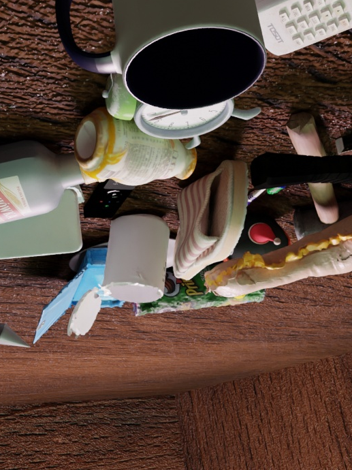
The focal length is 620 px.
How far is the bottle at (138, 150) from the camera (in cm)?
55.5
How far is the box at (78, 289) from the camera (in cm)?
92.5
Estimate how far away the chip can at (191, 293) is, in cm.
104.5
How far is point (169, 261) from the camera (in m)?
0.914
